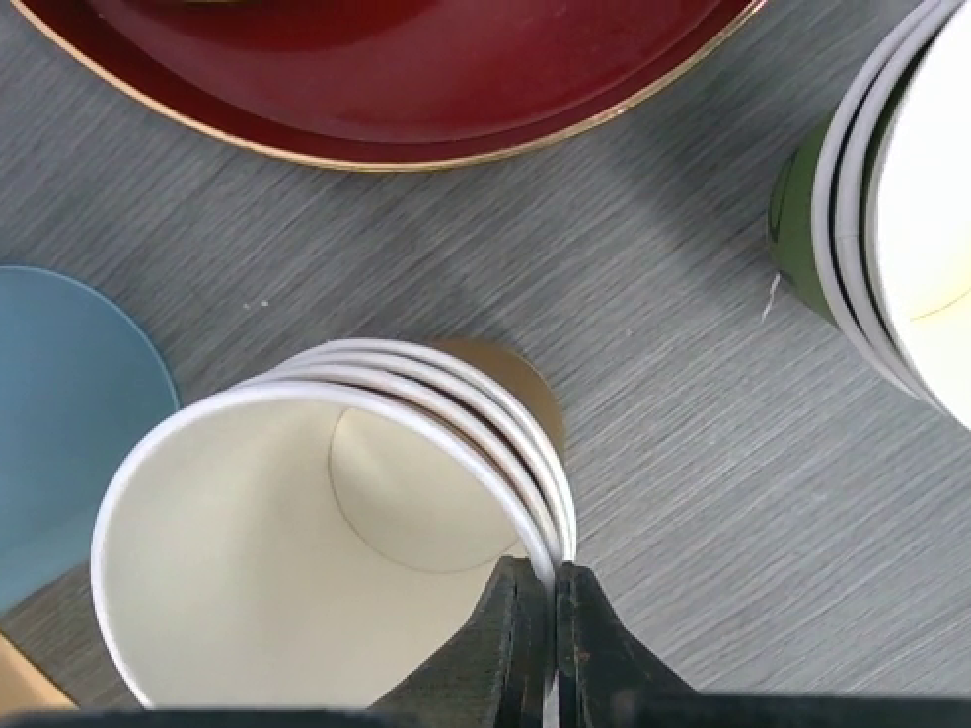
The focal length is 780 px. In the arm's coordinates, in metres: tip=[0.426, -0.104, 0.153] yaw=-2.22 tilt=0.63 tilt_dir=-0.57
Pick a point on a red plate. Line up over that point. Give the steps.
Red plate: pixel (336, 83)
Spot straight below the gripper: (570, 437)
Gap right in the picture ~ -0.075 m
Gap up in the picture ~ 0.115 m
Picture right, in the arm's axes = (cos(yaw), sin(yaw)) = (cos(-2.22), sin(-2.22)) = (-0.605, -0.797)
Picture up, in the arm's axes = (-sin(yaw), cos(yaw)) = (0.797, -0.605)
Move = gap right * picture right + gap up * picture up = -0.075 * (-0.605, -0.797) + 0.115 * (0.797, -0.605) = (0.137, -0.010) m
Goal = tip + move = (0.426, -0.104) + (0.137, -0.010) = (0.563, -0.114) m
Length of the move = sqrt(0.137**2 + (-0.010)**2) = 0.137 m
Lined up to begin with (within 0.02 m)? 0.137 >= 0.02, so no
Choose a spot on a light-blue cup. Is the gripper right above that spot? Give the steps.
Light-blue cup: pixel (52, 383)
Spot straight below the gripper: (570, 437)
Gap right in the picture ~ -0.146 m
Gap up in the picture ~ 0.026 m
Picture right, in the arm's axes = (cos(yaw), sin(yaw)) = (cos(-2.22), sin(-2.22)) = (-0.605, -0.797)
Picture up, in the arm's axes = (-sin(yaw), cos(yaw)) = (0.797, -0.605)
Move = gap right * picture right + gap up * picture up = -0.146 * (-0.605, -0.797) + 0.026 * (0.797, -0.605) = (0.109, 0.101) m
Goal = tip + move = (0.426, -0.104) + (0.109, 0.101) = (0.535, -0.003) m
Length of the move = sqrt(0.109**2 + 0.101**2) = 0.149 m
Lined up (within 0.02 m)? 0.149 >= 0.02, so no
